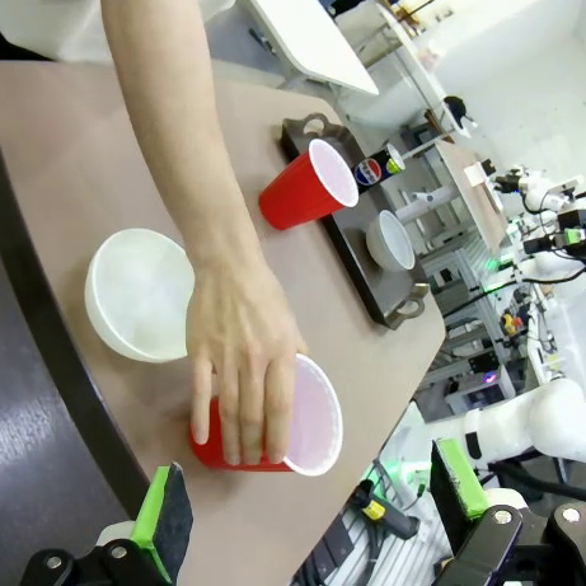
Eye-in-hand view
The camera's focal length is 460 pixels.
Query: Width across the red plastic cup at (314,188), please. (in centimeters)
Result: 8 cm
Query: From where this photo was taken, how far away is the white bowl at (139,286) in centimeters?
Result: 36 cm
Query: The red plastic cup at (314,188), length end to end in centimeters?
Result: 13 cm
